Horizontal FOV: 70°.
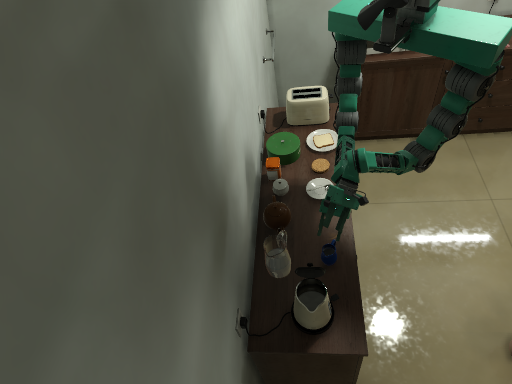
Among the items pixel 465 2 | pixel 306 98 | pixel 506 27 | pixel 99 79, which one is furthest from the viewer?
pixel 465 2

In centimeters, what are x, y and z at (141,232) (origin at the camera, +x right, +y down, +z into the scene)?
(-20.4, 7.2, 64.6)

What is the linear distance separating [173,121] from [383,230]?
2227 mm

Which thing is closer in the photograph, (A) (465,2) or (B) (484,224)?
(B) (484,224)

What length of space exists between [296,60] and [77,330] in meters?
3.143

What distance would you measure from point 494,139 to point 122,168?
133.64 inches

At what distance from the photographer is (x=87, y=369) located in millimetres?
480

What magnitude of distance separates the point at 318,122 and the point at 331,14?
0.949 m

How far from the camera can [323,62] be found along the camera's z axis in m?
3.235

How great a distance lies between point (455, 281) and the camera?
7.758 ft

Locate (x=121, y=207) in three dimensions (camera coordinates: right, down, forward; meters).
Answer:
(-0.216, 0.025, 0.582)

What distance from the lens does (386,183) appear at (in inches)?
116.53

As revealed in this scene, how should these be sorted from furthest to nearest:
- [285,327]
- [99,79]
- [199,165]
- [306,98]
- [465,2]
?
[465,2]
[306,98]
[285,327]
[199,165]
[99,79]

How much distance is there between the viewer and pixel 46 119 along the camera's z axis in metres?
0.424

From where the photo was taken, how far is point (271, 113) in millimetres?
2448

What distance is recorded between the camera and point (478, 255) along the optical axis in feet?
8.054

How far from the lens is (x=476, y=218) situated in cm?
263.6

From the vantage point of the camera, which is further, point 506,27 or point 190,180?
point 506,27

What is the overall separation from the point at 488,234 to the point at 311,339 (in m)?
1.792

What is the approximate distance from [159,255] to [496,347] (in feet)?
7.304

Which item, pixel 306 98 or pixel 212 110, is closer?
pixel 212 110

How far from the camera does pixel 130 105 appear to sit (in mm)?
624

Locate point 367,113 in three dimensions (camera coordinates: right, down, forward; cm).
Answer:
(94.0, -66.2, 305.3)
